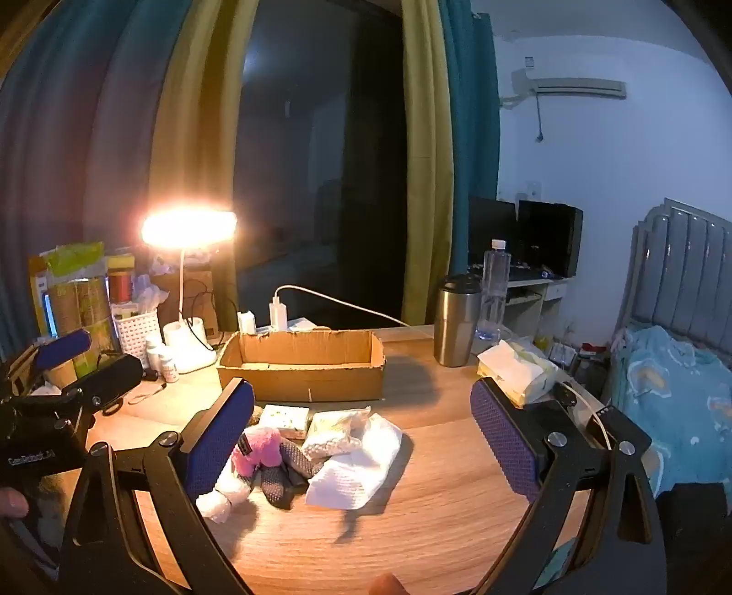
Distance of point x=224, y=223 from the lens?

0.397 metres

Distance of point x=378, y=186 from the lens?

1.086 metres

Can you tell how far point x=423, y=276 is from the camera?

1.081 metres

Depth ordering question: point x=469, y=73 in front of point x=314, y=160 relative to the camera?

No

